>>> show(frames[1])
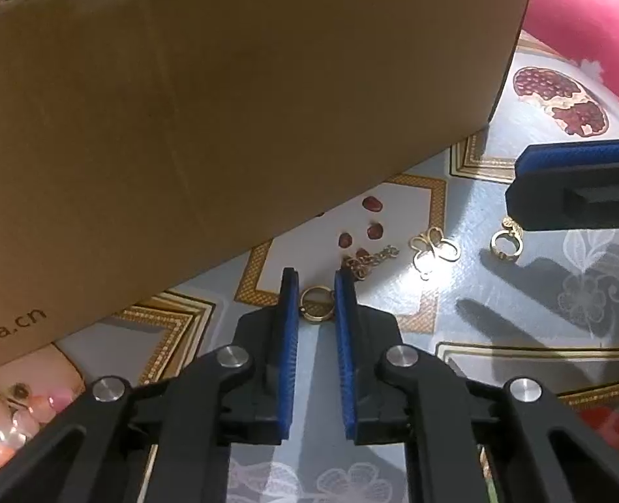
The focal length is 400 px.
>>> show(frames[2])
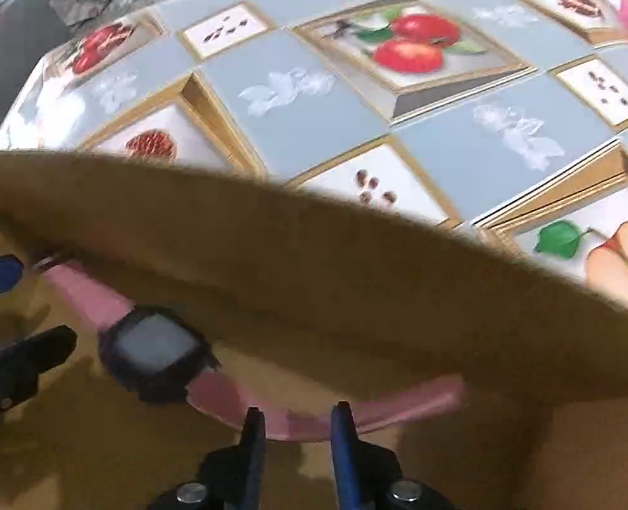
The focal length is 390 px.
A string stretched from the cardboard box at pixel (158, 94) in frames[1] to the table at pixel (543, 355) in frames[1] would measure 139 mm.
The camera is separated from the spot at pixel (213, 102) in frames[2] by 264 mm.
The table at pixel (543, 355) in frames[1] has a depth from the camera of 118 mm.
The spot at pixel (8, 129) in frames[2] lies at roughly 296 mm from the camera.
